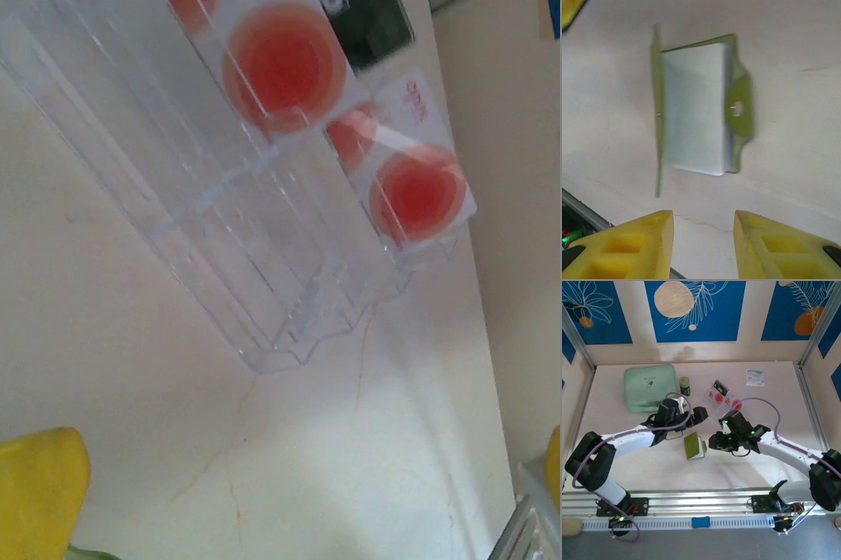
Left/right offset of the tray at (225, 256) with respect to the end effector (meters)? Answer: left: 0.047 m
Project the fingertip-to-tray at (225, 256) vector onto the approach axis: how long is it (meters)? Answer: approximately 0.161 m
